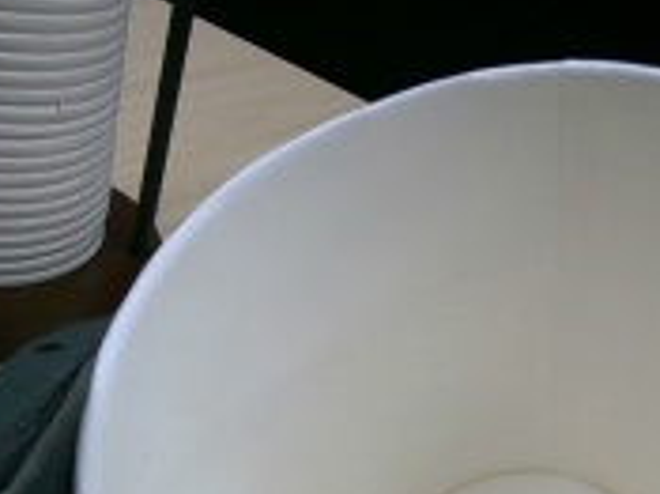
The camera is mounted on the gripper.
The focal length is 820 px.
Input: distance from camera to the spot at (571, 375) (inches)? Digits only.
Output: 4.6
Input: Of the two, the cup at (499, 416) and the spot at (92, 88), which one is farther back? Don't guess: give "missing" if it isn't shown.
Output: spot at (92, 88)
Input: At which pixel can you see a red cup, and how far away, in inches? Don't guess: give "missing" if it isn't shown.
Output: missing
